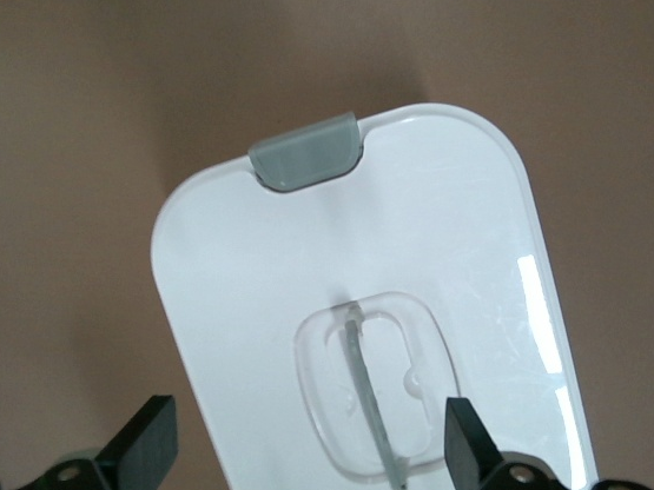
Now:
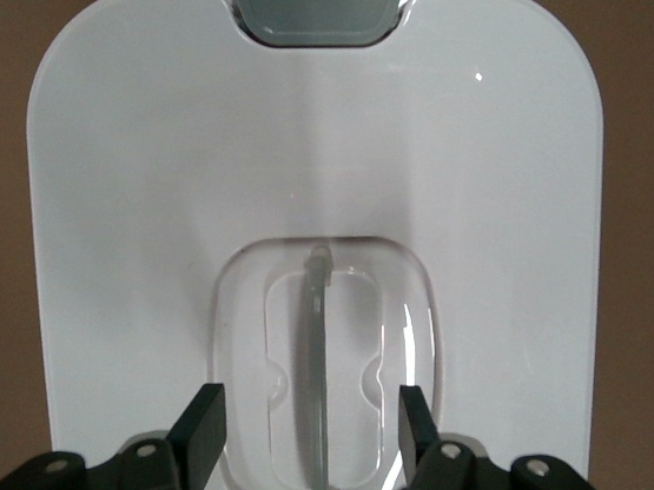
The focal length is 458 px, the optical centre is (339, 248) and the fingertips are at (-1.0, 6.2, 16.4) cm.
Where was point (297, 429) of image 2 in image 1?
[368, 425]
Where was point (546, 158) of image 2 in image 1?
[487, 212]
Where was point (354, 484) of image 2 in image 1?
[417, 452]
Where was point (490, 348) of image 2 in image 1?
[485, 345]
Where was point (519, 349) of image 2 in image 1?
[505, 341]
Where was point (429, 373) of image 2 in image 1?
[448, 371]
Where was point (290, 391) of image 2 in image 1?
[358, 402]
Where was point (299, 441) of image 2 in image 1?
[371, 433]
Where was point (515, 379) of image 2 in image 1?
[508, 362]
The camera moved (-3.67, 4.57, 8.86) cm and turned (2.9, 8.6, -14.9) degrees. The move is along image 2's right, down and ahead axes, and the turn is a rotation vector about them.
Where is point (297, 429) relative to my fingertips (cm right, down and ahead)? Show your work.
Match in image 1: (368, 425)
Lens distortion: small
With the camera's turn undone = (368, 425) rotated by (-2.9, -8.6, 14.9) degrees = (249, 446)
Disparity in x = 249 - 297 = -48 px
Pixels from centre = 249 - 339 = -90 px
Depth = (focal length * move right - pixels from centre * move ahead) / disparity = (458 * (-3.67) - (-90) * 8.86) / (-48) = (-1680.86 - (-797.4)) / (-48) = -883.46 / (-48) = 18.4 cm
Right of the camera = (x - centre x) * depth / focal length = (297 - 339) * 18.4 / 458 = -1.7 cm
Down from the camera = (y - centre y) * depth / focal length = (429 - 248) * 18.4 / 458 = 7.3 cm
Offset = (right, down, depth) - fingertips = (-1.7, 7.3, 18.4) - (-1.0, 6.2, 16.4) = (-0.7, 1.1, 2.0) cm
Between the fingers? no
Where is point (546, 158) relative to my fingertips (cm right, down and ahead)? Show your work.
Match in image 1: (487, 212)
Lens distortion: small
With the camera's turn undone = (487, 212) rotated by (-2.9, -8.6, 14.9) degrees = (416, 265)
Disparity in x = 416 - 546 = -130 px
Pixels from centre = 416 - 339 = 77 px
Depth = (focal length * move right - pixels from centre * move ahead) / disparity = (458 * (-3.67) - 77 * 8.86) / (-130) = (-1680.86 - 682.22) / (-130) = -2363.08 / (-130) = 18.2 cm
Right of the camera = (x - centre x) * depth / focal length = (546 - 339) * 18.2 / 458 = 8.2 cm
Down from the camera = (y - centre y) * depth / focal length = (158 - 248) * 18.2 / 458 = -3.6 cm
Offset = (right, down, depth) - fingertips = (8.2, -3.6, 18.2) - (-1.0, 6.2, 16.4) = (9.2, -9.8, 1.8) cm
Between the fingers? no
